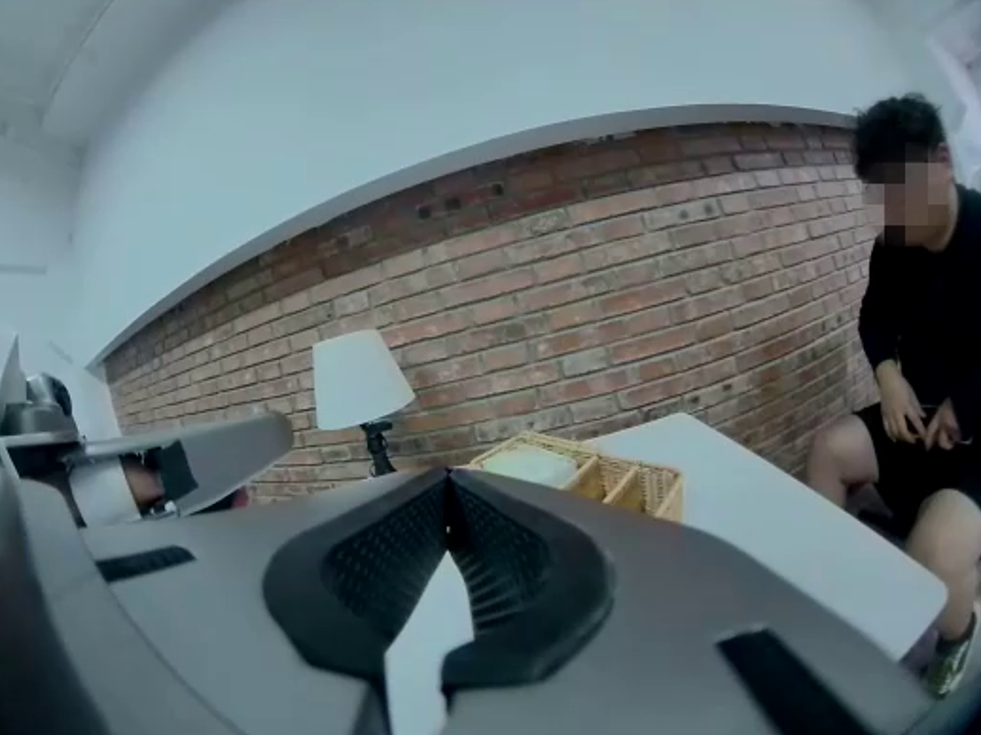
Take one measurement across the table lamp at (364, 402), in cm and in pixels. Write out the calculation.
Actual size ≈ 18.8 cm
Edge pixels: (317, 405), (412, 400)
Size in the image = √((412 − 317)² + (405 − 400)²) = 95 px
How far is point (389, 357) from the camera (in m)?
0.591
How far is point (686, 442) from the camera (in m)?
0.449
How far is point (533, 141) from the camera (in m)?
0.562
